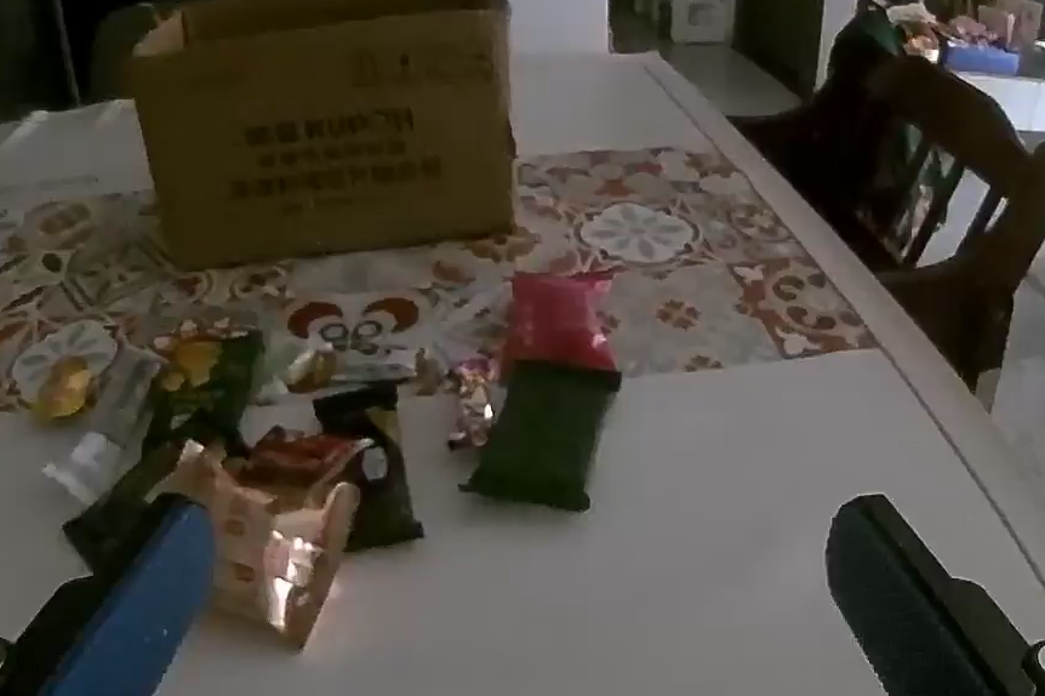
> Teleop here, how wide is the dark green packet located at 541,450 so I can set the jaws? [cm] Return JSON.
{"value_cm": 4.4}
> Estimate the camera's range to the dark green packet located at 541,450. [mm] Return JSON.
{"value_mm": 306}
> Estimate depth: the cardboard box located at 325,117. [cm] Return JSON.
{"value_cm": 41.8}
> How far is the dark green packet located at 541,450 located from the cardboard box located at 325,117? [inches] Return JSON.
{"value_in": 9.2}
